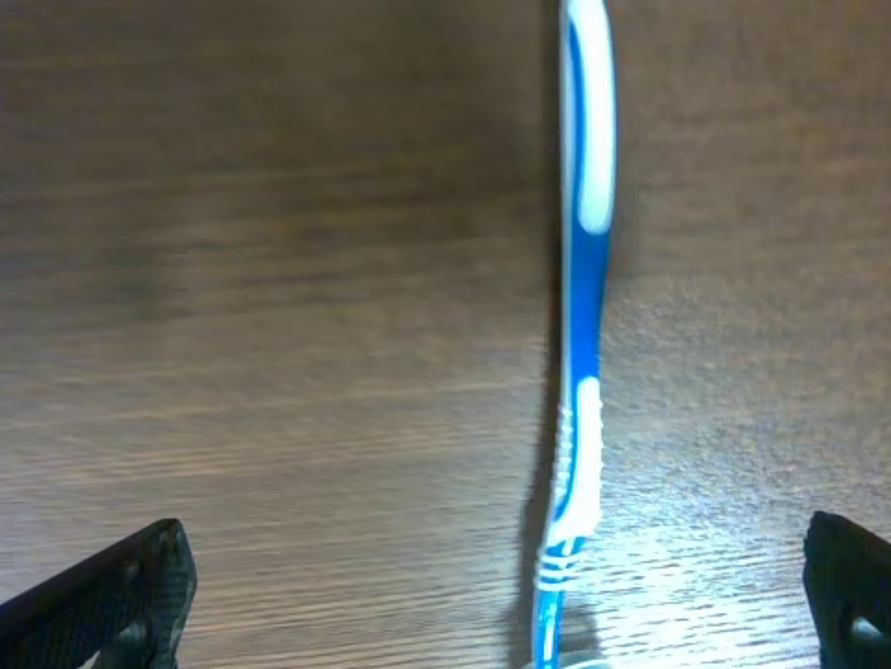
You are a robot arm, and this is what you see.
Q1. Please give the three-axis offset from the jaws to the toothbrush at (589, 71).
A1. 2.1cm to the right; 6.9cm up; 6.1cm forward

